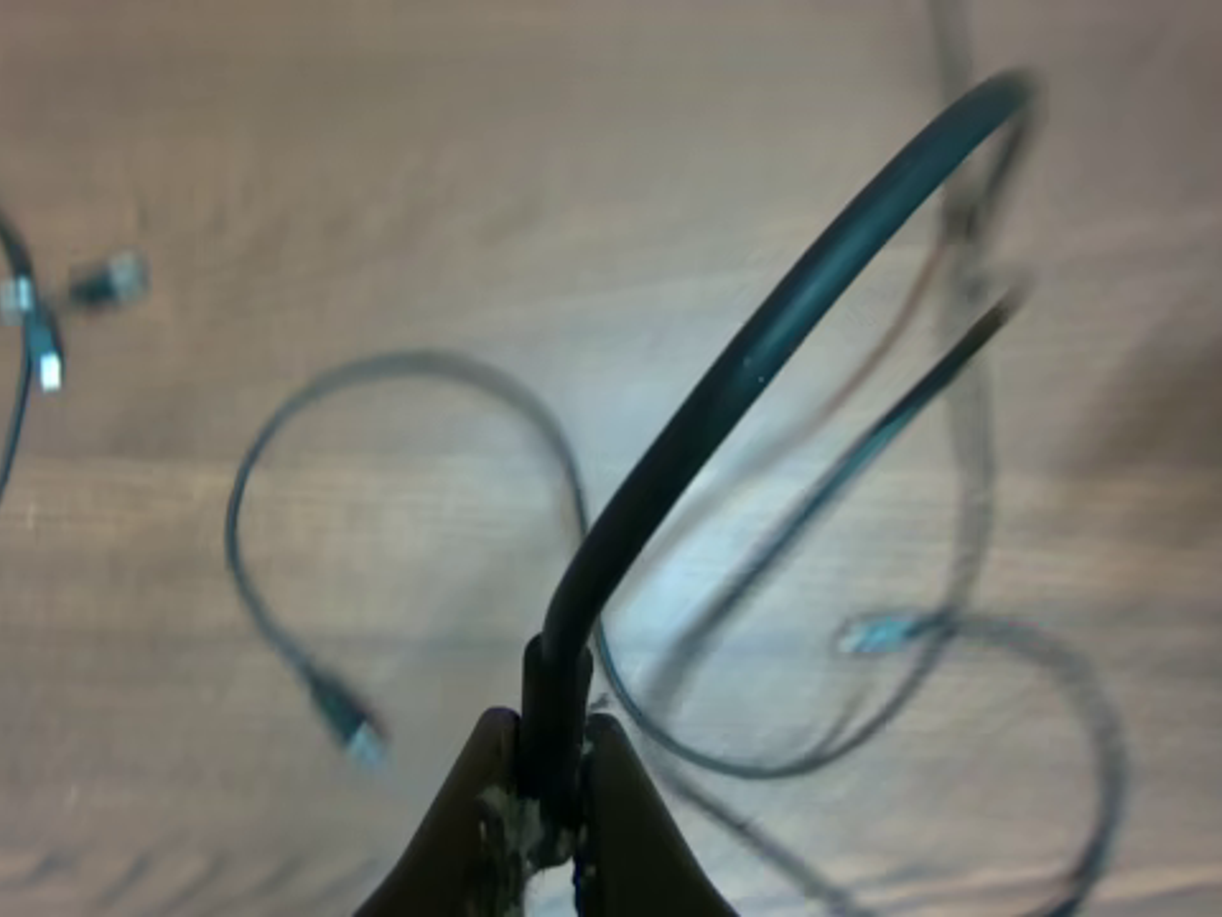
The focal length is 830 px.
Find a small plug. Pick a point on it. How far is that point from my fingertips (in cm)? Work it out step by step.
Where the fingertips would meet: pixel (553, 754), depth ≈ 9.5 cm
Small plug: pixel (347, 717), depth ≈ 34.7 cm
Ahead = object depth - fingertip depth = 34.7 - 9.5 = 25.2 cm
Right of the fingertips ≈ -8.9 cm
Down from the fingertips ≈ 7.3 cm
Total distance = sqrt(ahead^2 + right^2 + down^2) = sqrt(25.2^2 + (-8.9)^2 + 7.3^2) = 27.7 cm
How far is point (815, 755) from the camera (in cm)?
34.9
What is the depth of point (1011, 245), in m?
0.39
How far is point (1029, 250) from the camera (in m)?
0.39
